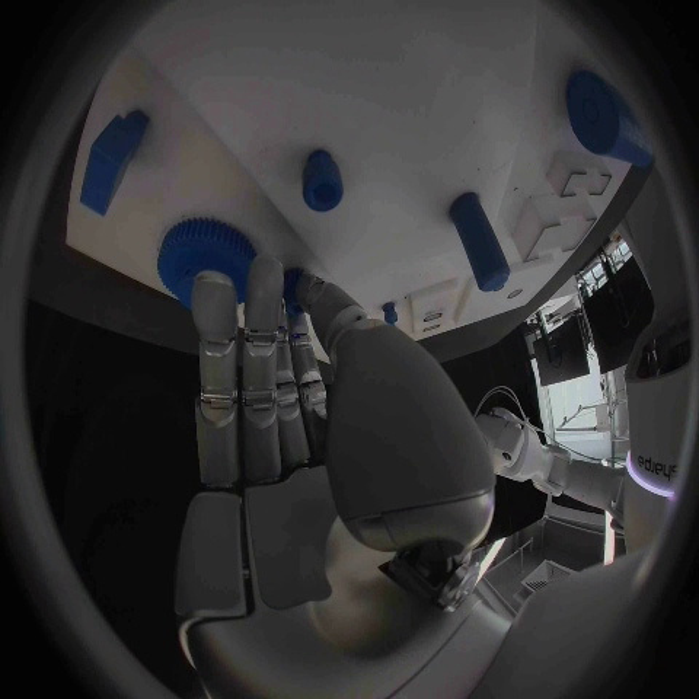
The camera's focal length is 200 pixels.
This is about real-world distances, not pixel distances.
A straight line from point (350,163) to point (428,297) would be 14.8 centimetres long.
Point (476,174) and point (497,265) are 3.6 centimetres apart.
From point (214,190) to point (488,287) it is 13.0 centimetres.
